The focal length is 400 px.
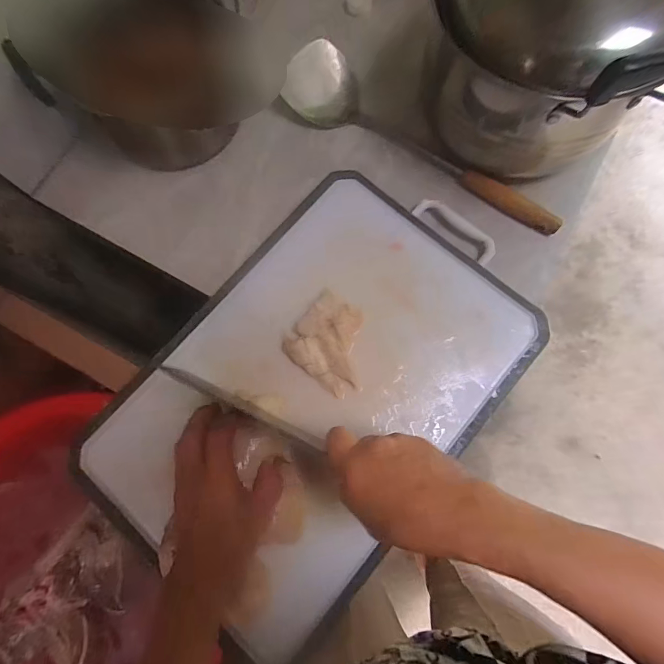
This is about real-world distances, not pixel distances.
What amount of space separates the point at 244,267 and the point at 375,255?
5.66 inches

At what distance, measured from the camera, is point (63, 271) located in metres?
0.604

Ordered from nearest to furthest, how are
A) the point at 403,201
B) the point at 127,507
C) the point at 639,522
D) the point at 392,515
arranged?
the point at 392,515
the point at 127,507
the point at 403,201
the point at 639,522

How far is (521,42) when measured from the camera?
0.370 meters

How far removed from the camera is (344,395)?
40.3 cm

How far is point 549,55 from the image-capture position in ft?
1.228

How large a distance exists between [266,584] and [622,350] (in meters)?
1.224

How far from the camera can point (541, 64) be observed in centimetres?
37.3

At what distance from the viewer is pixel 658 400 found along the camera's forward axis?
114.2 centimetres

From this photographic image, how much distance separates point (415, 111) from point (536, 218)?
0.206m

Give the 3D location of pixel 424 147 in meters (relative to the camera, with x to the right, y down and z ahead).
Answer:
(0.114, -0.227, 0.489)

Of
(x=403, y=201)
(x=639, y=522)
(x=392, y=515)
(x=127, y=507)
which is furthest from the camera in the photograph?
(x=639, y=522)

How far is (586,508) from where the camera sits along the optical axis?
3.524 feet

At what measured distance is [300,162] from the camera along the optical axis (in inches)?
19.49

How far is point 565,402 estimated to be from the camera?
1.138 m

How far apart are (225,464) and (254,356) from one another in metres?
0.125

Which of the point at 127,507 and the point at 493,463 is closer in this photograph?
the point at 127,507

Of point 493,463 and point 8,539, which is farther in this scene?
point 493,463

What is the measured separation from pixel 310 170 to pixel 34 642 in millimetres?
640

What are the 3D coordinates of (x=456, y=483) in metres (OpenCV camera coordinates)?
(0.080, 0.098, 0.257)

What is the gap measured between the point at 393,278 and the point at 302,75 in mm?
274

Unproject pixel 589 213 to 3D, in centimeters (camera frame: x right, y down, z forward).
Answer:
(80.8, -37.1, 125.2)

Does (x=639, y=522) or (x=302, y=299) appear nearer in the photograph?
(x=302, y=299)
